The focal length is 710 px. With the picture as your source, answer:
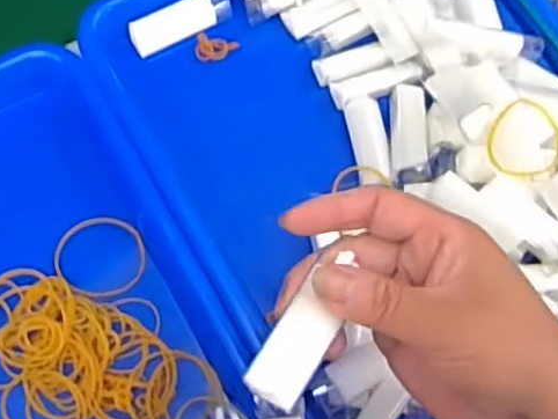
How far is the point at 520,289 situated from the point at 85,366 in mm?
225

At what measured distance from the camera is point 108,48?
1.439 ft

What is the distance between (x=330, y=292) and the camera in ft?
0.869

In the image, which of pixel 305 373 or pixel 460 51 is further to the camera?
pixel 460 51

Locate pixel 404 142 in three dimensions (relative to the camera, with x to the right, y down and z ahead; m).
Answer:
(0.075, -0.040, 0.444)

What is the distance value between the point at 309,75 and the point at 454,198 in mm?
126

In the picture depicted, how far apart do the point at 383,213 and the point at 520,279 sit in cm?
5.9

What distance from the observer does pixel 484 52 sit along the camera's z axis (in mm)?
444

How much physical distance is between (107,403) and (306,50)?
9.99 inches

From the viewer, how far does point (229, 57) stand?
1.518ft

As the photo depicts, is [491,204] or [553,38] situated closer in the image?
[491,204]

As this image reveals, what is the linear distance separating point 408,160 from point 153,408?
0.210m

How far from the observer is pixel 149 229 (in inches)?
16.11

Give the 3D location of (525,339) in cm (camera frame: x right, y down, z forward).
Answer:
(9.2, 4.9, 27.4)

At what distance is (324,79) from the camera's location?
0.457 m

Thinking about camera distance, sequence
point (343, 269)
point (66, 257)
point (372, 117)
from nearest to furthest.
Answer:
1. point (343, 269)
2. point (66, 257)
3. point (372, 117)

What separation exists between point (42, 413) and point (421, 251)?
0.730ft

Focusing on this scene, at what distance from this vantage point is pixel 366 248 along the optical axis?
0.995 ft

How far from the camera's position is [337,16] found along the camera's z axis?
0.469 metres

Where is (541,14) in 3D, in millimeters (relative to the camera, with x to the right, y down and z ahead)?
(159, -118, 461)

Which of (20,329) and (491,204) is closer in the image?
(20,329)

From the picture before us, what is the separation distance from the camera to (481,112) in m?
0.394

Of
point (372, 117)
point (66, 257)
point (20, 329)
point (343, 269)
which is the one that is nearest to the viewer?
point (343, 269)
